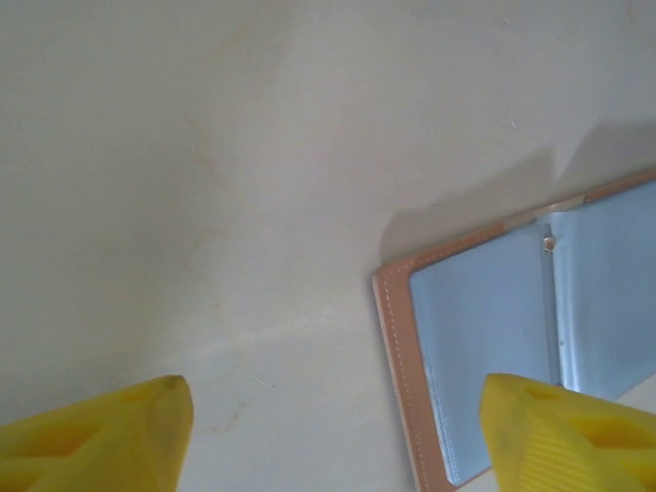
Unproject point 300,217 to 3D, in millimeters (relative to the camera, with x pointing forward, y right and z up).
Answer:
(128, -9, 9)

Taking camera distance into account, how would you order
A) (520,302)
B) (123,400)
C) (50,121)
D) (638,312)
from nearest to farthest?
(123,400) → (50,121) → (520,302) → (638,312)

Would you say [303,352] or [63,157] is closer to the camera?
[63,157]

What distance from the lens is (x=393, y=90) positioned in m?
0.131

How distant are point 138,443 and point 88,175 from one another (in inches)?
2.76

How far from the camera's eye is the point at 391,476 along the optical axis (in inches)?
6.33

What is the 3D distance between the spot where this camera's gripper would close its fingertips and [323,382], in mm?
50

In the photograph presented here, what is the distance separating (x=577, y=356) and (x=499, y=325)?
0.166 feet

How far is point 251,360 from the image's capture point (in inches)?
5.15

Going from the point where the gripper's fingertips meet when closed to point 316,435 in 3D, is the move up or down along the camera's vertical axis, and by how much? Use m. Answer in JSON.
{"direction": "down", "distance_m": 0.033}

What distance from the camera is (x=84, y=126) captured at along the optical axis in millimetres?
103

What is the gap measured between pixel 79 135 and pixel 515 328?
162mm

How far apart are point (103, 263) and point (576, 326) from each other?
0.594 feet

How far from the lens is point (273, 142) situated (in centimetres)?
12.1

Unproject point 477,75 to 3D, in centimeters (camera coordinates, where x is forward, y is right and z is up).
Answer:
(14.2, 5.3, 6.0)

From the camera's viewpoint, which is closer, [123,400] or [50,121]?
[123,400]

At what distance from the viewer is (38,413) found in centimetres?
11.1

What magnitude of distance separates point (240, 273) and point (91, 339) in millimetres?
45

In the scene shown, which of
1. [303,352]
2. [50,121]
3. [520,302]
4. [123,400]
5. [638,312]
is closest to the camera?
[123,400]

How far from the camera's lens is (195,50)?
10.9cm

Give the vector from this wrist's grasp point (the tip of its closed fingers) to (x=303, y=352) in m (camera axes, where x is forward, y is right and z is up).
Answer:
(0.044, -0.010, -0.001)

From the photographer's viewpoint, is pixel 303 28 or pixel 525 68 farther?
pixel 525 68

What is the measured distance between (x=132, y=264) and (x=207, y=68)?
0.193ft

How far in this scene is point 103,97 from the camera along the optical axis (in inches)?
4.08

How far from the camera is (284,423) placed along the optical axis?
5.47 inches

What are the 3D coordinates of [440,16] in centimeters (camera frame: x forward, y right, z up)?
(13.3, 3.7, 7.6)

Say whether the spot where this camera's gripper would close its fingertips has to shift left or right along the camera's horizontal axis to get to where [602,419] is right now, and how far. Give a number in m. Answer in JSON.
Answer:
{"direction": "right", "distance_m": 0.047}
